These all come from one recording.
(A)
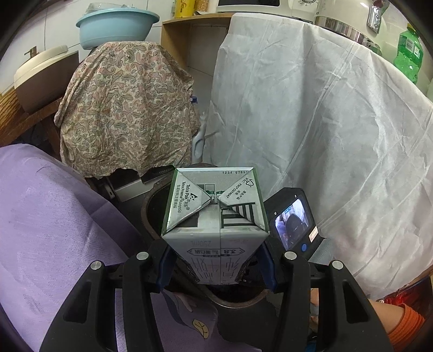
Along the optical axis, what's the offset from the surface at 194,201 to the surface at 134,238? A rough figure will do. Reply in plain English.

Along the optical axis, the surface at 134,238 is offset behind the surface at 194,201 by 0.21 m.

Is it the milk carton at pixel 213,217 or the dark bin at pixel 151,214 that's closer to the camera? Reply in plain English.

From the camera's viewpoint, the closer of the milk carton at pixel 213,217 and the dark bin at pixel 151,214 is the milk carton.

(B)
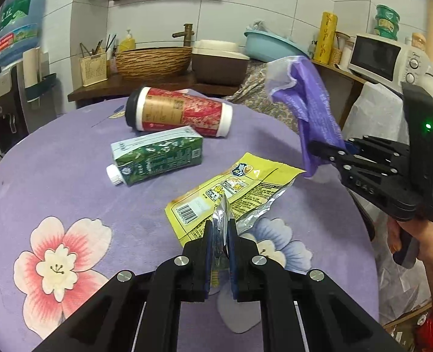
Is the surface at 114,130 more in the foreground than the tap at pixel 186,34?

yes

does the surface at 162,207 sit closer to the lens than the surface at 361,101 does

yes

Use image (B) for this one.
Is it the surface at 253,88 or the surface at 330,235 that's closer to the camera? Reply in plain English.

Of the surface at 253,88 and the surface at 330,235, the shallower in depth is the surface at 330,235.

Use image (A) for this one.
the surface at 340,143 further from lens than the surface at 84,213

yes

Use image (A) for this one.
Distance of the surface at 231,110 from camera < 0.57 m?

yes

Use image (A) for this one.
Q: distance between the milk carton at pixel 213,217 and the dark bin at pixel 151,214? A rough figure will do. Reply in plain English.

In the real scene, the milk carton at pixel 213,217 and the dark bin at pixel 151,214 are separated by 0.28 m, point to point.

